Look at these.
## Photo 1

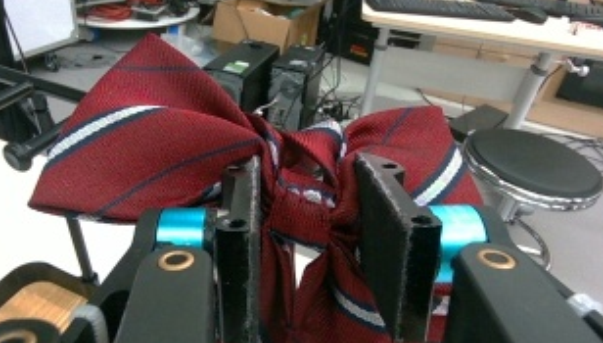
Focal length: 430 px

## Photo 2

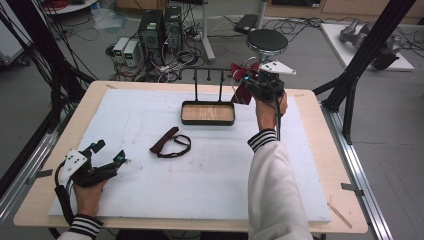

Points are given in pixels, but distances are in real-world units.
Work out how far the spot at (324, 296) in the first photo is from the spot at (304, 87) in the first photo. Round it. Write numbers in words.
one hundred sixty centimetres

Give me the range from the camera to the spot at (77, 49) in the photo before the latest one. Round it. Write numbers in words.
two hundred thirty-six centimetres

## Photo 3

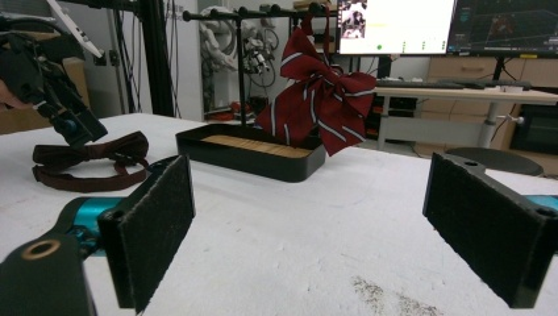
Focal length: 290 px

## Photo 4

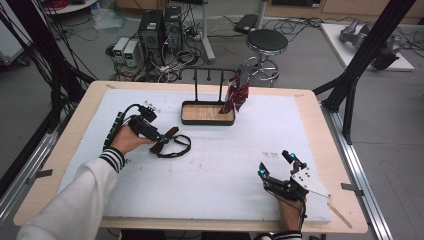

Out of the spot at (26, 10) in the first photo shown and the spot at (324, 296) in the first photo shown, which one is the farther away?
the spot at (26, 10) in the first photo shown

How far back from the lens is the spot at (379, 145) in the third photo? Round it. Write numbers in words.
one hundred eighty-nine centimetres

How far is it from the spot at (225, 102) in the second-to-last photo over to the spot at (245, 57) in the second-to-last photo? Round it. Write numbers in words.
fifty-two centimetres

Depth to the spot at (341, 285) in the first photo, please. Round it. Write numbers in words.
nine centimetres

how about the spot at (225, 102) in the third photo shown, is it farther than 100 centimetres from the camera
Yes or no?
yes

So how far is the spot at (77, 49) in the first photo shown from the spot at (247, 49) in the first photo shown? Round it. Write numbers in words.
one hundred twenty-nine centimetres

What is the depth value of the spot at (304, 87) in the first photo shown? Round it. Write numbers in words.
one hundred sixty-five centimetres

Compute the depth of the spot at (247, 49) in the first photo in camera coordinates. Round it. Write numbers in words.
one hundred sixty-nine centimetres

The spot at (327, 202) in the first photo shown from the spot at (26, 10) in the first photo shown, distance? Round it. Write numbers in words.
two hundred thirty-five centimetres

